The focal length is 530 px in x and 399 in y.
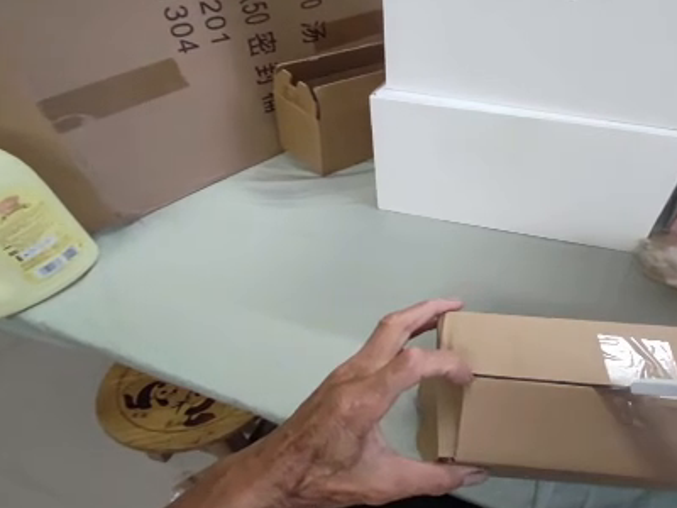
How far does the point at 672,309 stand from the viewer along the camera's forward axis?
537 millimetres

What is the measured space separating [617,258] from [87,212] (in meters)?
0.638

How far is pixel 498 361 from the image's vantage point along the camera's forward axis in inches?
12.54

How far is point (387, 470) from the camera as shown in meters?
0.307

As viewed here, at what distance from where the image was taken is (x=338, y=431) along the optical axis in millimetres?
305

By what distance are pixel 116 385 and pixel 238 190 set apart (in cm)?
42.6

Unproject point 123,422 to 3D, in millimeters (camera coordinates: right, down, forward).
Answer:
(-274, 290, 843)

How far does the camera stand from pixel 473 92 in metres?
0.512

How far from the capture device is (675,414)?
0.928 ft

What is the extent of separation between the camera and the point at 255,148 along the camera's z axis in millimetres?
834

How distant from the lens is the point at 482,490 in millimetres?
453

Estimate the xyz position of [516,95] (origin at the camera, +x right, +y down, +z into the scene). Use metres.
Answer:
(0.180, -0.212, 0.494)

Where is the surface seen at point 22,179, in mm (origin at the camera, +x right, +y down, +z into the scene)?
(-300, -102, 586)

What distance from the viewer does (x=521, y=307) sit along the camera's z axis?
0.555 meters
